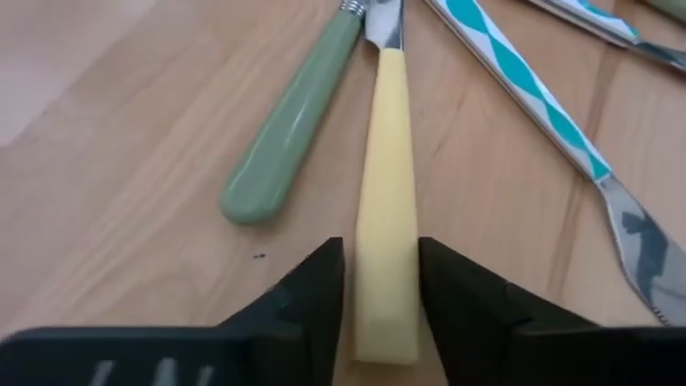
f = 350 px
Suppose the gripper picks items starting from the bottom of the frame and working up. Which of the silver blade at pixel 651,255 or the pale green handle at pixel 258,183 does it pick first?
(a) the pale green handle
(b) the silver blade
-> b
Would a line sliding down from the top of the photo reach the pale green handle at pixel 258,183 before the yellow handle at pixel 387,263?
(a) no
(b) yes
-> b
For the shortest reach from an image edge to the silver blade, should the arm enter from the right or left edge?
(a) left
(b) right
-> b
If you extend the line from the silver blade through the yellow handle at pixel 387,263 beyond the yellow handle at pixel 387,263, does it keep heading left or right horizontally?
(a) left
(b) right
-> a
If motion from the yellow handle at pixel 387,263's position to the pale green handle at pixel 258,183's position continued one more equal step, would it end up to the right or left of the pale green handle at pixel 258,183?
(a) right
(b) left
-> b
